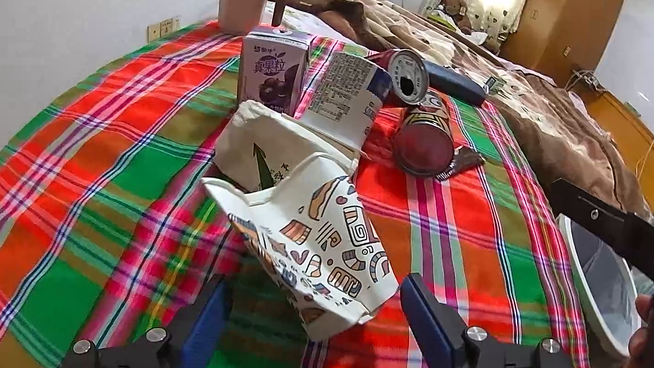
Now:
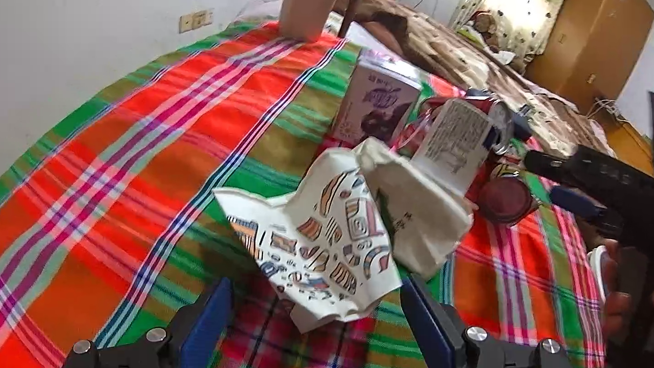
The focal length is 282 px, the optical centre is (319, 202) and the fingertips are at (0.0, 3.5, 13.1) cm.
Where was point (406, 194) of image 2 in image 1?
[279, 145]
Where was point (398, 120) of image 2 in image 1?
[292, 85]
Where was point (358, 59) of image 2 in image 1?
[250, 34]
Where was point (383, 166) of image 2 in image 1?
[254, 121]
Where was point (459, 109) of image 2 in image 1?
[340, 58]
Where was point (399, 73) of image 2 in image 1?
[286, 38]
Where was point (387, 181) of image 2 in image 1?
[261, 135]
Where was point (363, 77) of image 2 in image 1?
[250, 49]
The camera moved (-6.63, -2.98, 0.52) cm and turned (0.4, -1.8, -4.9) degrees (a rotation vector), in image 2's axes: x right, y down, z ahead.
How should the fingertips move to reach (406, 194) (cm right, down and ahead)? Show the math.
In image 1: (279, 145)
Lens distortion: small
Corrected for the turn = (279, 145) rotated by (-0.4, 1.8, 4.9) degrees = (293, 144)
Shift in x = 293 − 406 = -113 px
Pixels from centre = 293 − 319 = -26 px
Depth = (focal length × move right − pixels from centre × move ahead) ÷ shift = (282 × (-6.63) − (-26) × 0.52) ÷ (-113) = (-1869.66 − (-13.52)) ÷ (-113) = -1856.14 ÷ (-113) = 16.4 cm
Right of the camera = (x − centre x) × depth ÷ focal length = (406 − 319) × 16.4 ÷ 282 = 5.1 cm
Down from the camera = (y − centre y) × depth ÷ focal length = (194 − 202) × 16.4 ÷ 282 = -0.5 cm
Offset = (right, down, depth) − fingertips = (5.1, -0.5, 16.4) − (0.0, 3.5, 13.1) = (5.1, -4.0, 3.3) cm
Is that point where the fingertips would close? no
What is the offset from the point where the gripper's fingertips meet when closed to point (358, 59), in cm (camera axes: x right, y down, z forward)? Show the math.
In image 1: (250, 34)
Lens distortion: too large to triangulate
Estimated depth ≈ 17.8 cm
Right of the camera ≈ 2.7 cm
Down from the camera ≈ -10.0 cm
Offset = (right, down, depth) − fingertips = (2.7, -10.0, 17.8) − (0.0, 3.5, 13.1) = (2.7, -13.5, 4.7) cm
Is that point where the fingertips would close? no
